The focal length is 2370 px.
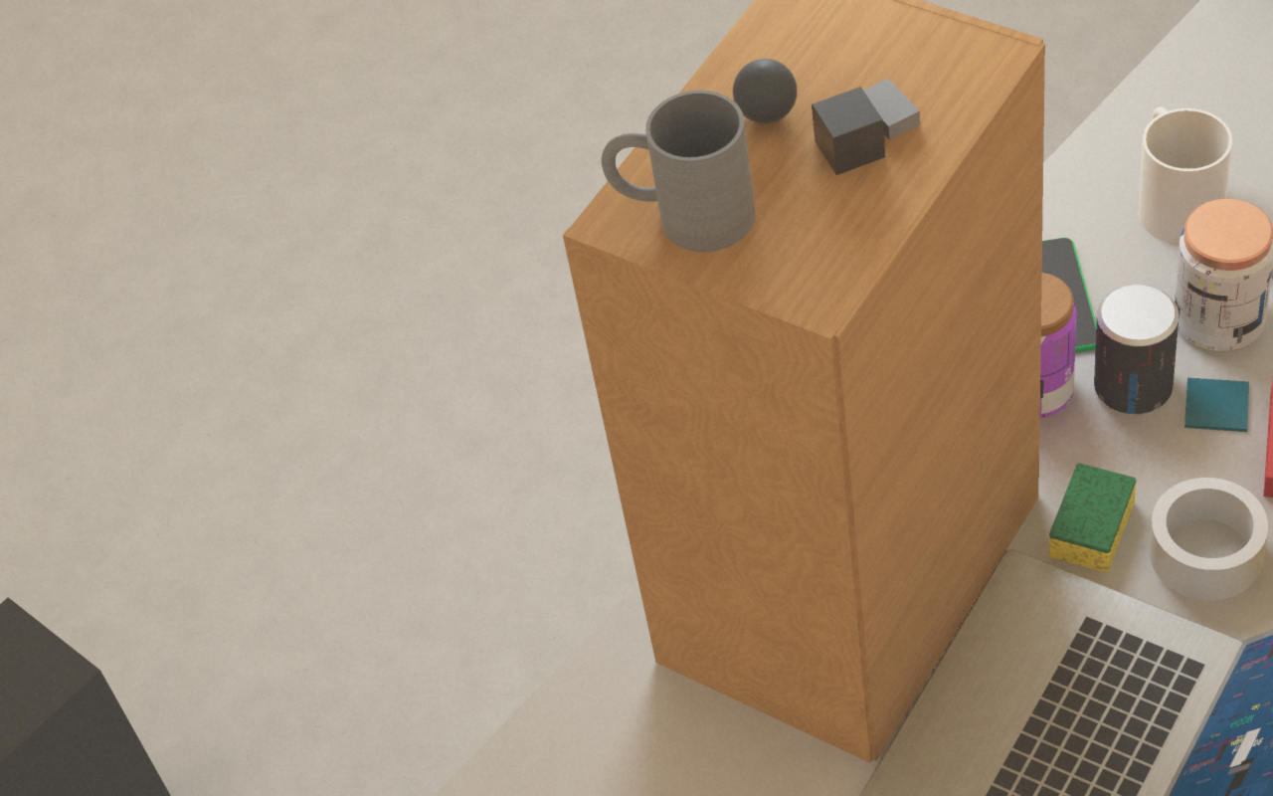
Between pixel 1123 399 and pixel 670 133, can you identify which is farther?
pixel 1123 399

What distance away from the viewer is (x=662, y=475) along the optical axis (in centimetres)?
187.0

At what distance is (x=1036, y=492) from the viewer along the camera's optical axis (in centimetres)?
218.1

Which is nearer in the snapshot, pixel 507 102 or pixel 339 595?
pixel 339 595

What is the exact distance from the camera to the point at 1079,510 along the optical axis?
84.04 inches

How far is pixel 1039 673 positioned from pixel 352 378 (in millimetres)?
1707

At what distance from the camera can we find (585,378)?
11.491ft

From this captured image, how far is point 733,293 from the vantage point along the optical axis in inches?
64.48

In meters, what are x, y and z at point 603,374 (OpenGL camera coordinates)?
(-0.025, 0.018, -1.806)

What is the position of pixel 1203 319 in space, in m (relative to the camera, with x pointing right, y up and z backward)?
(0.537, 0.074, -2.242)

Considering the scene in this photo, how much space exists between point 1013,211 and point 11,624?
1458 millimetres

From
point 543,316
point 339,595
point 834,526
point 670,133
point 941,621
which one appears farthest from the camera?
point 543,316

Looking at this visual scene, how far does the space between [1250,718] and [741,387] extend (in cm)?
55.2

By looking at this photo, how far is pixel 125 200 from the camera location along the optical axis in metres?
3.859

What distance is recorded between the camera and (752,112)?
1713 millimetres

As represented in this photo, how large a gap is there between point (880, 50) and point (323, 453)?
1853 millimetres

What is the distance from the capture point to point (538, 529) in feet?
10.957

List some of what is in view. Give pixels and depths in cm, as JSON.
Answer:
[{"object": "ball", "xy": [765, 91], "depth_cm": 170.1}, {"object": "can", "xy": [1136, 348], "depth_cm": 216.0}]
